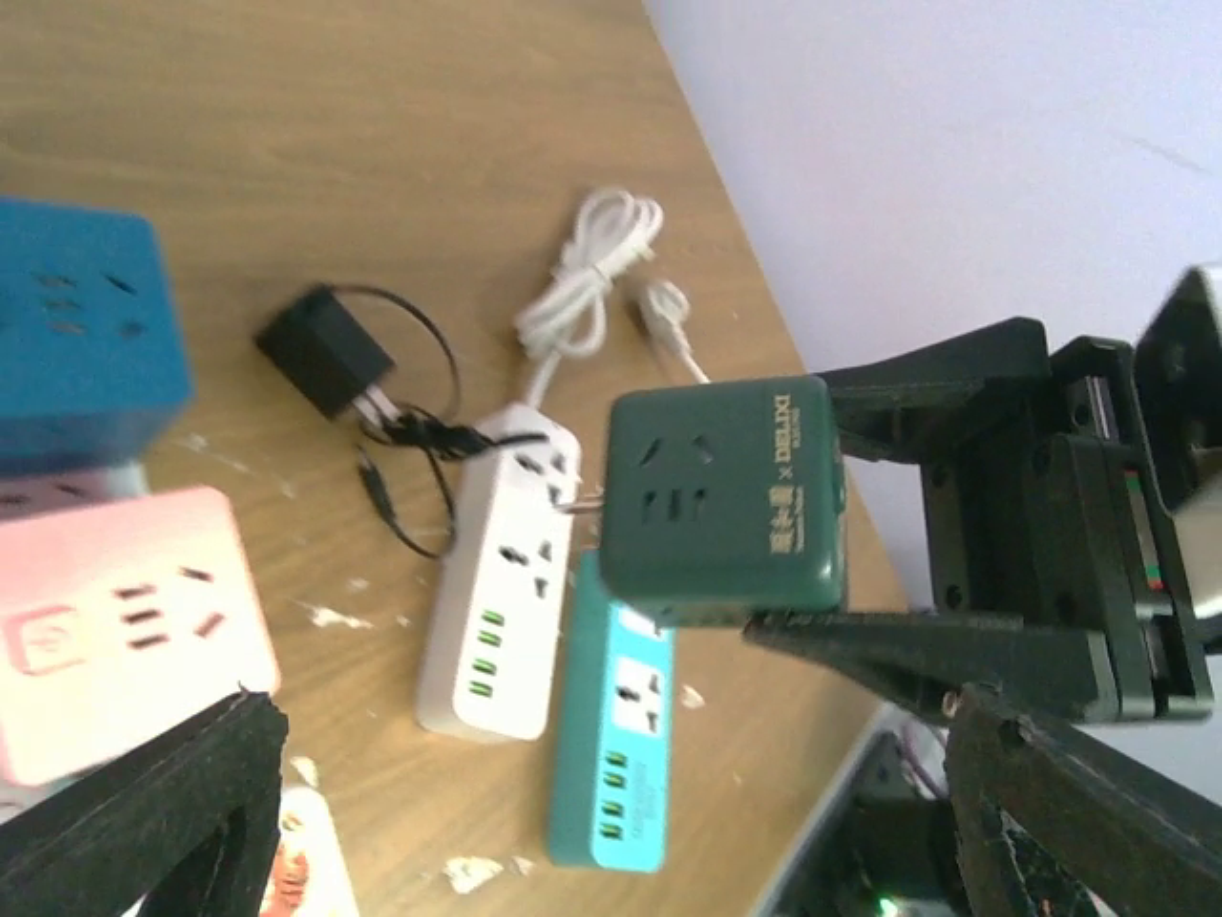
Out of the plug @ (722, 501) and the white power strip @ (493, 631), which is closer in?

the plug

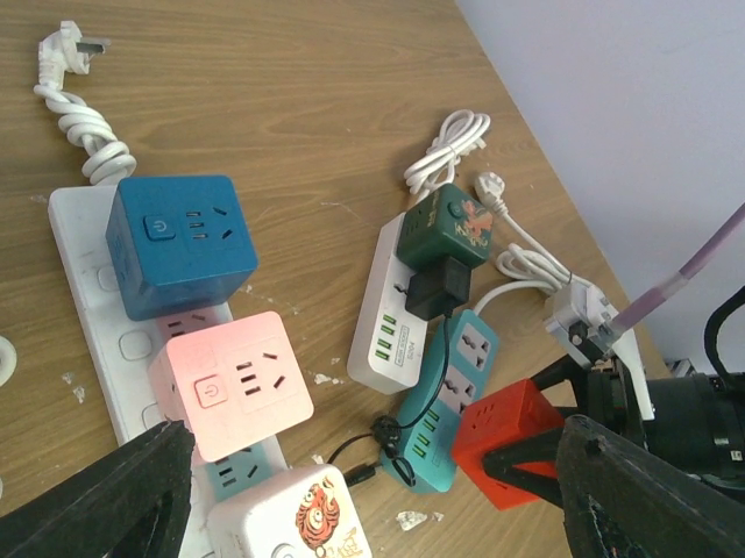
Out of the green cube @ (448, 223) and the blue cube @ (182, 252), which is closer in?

the blue cube

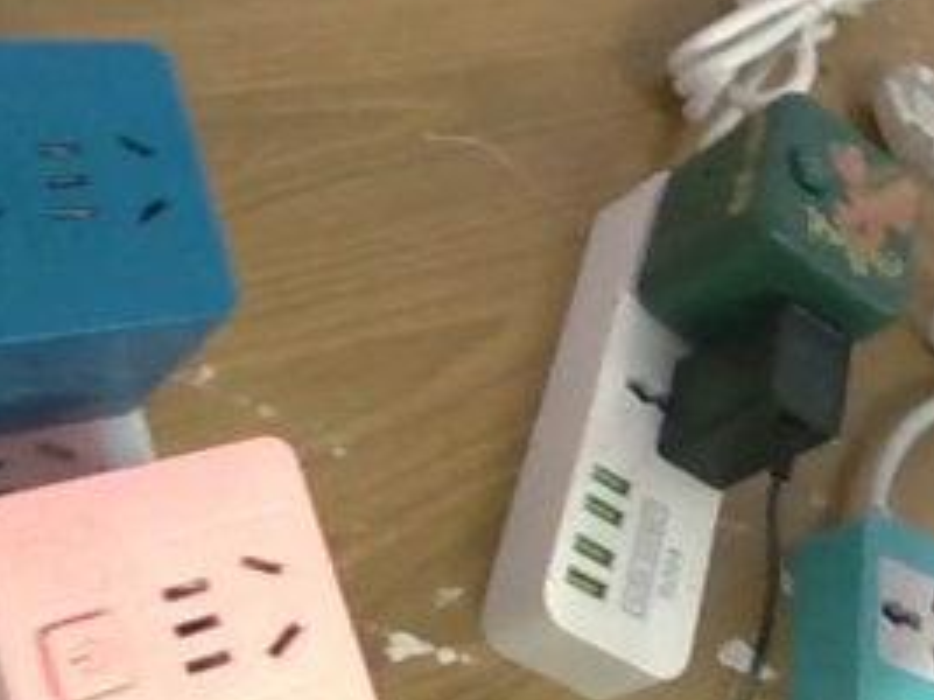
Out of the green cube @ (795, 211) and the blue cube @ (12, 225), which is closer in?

the blue cube

